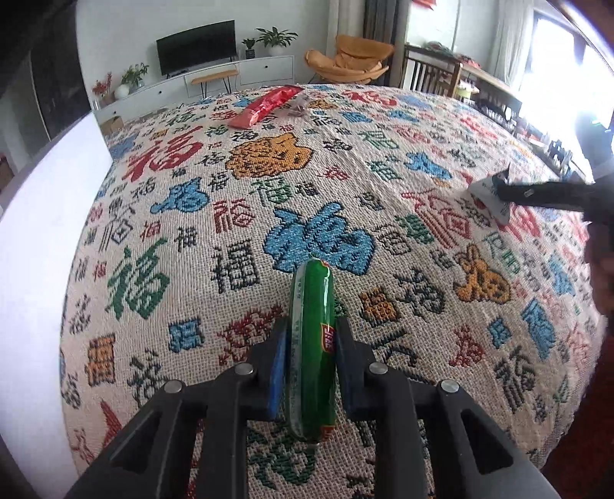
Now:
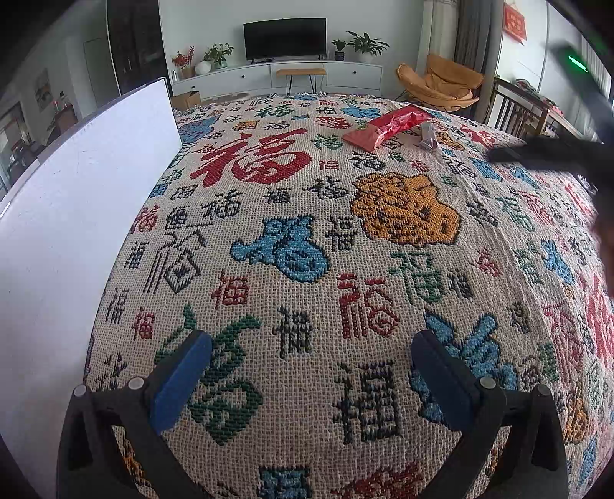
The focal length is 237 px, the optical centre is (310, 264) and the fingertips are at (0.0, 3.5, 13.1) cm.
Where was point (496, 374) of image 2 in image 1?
[346, 237]
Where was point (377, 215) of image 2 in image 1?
[244, 165]
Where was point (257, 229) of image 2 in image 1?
[166, 194]
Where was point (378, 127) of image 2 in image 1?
[252, 109]
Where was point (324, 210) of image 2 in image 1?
[208, 172]
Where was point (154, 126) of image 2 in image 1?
[87, 150]
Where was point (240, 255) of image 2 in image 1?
[156, 210]
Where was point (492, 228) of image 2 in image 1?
[344, 152]
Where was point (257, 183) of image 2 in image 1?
[166, 169]
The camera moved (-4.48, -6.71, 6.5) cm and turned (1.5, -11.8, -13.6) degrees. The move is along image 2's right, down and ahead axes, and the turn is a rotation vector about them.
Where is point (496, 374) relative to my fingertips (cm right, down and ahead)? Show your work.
Same point in image 1: (346, 237)
Lens distortion: too large to triangulate
Depth ≈ 9.2 cm
Right of the camera ≈ 10.6 cm
Down from the camera ≈ 6.3 cm
Offset = (right, down, depth) - fingertips = (10.6, 6.3, 9.2) - (0.0, 3.5, 13.1) = (10.6, 2.8, -3.9) cm
Would the fingertips close on that exact spot? no
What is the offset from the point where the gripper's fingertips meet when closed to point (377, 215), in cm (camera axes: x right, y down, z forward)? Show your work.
Same point in image 1: (244, 165)
Lens distortion: too large to triangulate
Depth ≈ 16.3 cm
Right of the camera ≈ 4.8 cm
Down from the camera ≈ -3.5 cm
Offset = (right, down, depth) - fingertips = (4.8, -3.5, 16.3) - (0.0, 3.5, 13.1) = (4.8, -7.0, 3.2) cm
Would the fingertips close on that exact spot? no
